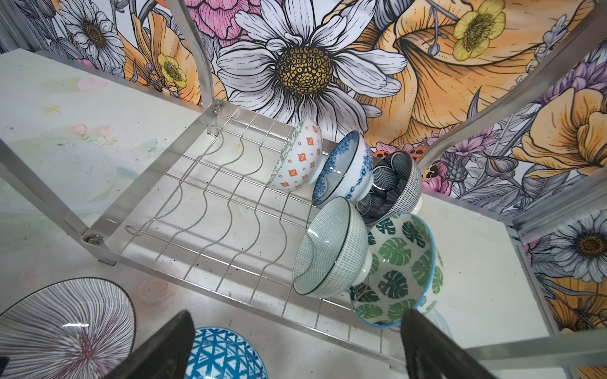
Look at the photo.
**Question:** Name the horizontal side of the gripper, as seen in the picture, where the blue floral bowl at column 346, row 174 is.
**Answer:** right

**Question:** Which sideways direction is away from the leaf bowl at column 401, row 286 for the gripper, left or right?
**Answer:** left

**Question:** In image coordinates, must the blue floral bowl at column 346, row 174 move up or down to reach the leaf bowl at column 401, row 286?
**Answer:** down

